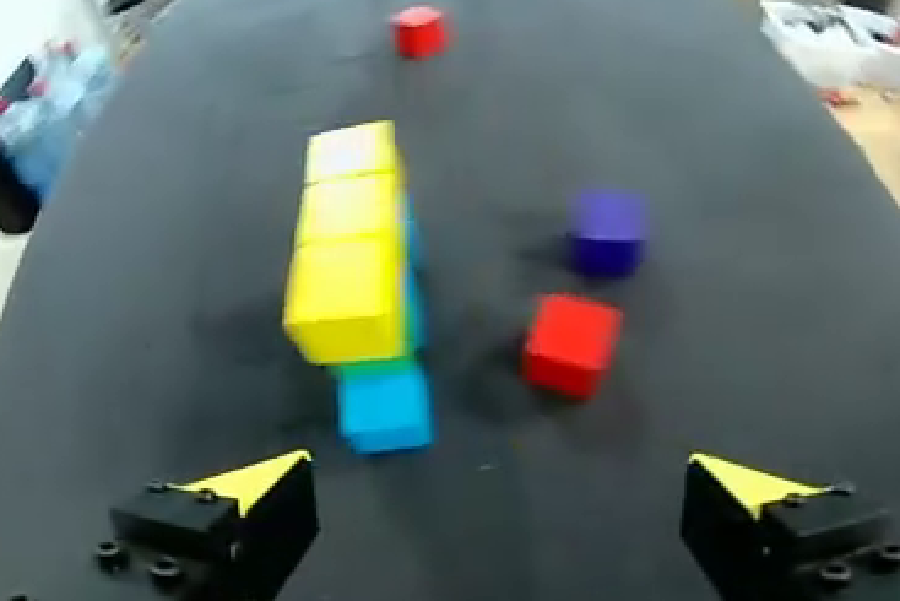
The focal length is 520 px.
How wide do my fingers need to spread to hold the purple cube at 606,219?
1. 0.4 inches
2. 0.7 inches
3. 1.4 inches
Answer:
3. 1.4 inches
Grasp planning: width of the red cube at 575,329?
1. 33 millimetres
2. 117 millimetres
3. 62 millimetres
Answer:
1. 33 millimetres
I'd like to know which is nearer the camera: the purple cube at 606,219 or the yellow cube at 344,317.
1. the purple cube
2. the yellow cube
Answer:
2. the yellow cube
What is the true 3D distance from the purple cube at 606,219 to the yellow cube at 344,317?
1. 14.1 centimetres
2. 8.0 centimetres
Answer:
1. 14.1 centimetres
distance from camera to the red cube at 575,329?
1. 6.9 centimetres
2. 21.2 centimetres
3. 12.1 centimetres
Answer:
2. 21.2 centimetres
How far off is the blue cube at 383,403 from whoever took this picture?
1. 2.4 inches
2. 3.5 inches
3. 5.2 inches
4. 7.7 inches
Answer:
4. 7.7 inches
